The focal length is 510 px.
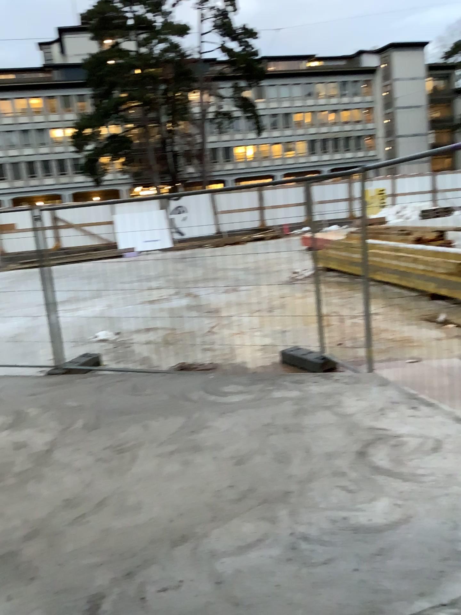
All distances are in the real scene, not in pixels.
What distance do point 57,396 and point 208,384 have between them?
1.43m

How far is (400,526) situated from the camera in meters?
2.18

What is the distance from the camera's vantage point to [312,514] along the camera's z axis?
2357 millimetres

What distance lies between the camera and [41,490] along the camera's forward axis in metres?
2.98

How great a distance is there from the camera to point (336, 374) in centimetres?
442

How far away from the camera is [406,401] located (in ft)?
11.7

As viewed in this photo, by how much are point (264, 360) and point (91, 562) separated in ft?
9.29

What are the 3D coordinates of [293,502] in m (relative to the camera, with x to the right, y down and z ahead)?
(0.31, 0.98, 2.48)

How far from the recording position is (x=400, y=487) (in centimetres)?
249

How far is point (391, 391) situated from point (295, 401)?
2.36 feet

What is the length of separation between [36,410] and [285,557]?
3.02 metres

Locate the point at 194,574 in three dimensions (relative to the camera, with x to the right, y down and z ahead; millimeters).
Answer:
(-141, 1099, 2049)

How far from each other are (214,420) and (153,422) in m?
0.47

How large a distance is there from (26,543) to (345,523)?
151cm

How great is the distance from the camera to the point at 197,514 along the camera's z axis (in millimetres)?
2480

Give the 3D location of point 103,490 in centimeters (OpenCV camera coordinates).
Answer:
(-71, 106, 287)

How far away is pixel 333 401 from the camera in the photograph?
12.4 ft

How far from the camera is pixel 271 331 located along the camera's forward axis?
4871 millimetres
